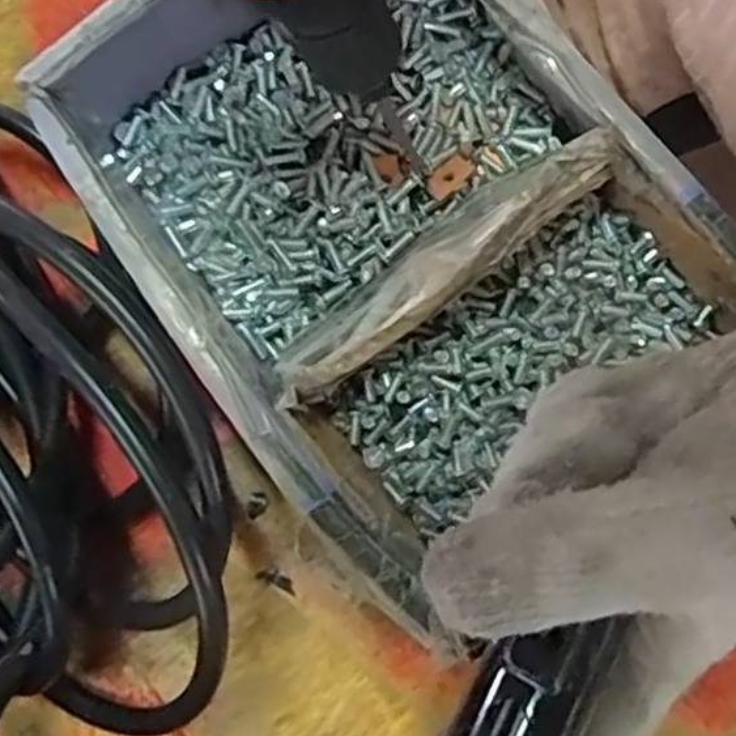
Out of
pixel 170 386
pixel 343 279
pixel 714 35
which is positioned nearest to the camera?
pixel 714 35

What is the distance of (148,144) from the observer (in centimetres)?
31.6

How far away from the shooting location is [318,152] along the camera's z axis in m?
0.320

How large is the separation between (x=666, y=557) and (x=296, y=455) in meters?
0.122

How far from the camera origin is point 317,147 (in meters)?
0.319

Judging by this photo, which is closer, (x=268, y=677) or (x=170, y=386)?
(x=170, y=386)

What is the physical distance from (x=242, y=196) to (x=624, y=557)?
201 millimetres

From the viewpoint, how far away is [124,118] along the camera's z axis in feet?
1.052

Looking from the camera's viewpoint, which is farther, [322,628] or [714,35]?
[322,628]

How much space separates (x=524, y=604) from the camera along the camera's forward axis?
18.6 cm

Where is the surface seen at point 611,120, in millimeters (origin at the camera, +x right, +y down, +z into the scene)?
(86, -87, 262)

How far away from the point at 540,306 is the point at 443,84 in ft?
0.332

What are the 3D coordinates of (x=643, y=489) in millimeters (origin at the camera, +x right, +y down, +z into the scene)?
(67, 29, 188)

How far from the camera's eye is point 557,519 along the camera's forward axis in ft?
0.626

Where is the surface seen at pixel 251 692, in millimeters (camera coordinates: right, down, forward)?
(-42, 119, 316)

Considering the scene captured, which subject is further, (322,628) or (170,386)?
(322,628)

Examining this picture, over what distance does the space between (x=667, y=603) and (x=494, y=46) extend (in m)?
0.225

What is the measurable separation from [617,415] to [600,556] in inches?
1.52

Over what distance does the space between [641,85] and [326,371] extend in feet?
0.744

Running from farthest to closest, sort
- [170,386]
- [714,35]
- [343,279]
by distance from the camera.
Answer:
[343,279] → [170,386] → [714,35]

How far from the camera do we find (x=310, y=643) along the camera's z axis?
316mm

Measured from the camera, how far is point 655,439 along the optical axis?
20.8 centimetres

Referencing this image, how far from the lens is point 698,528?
182 millimetres
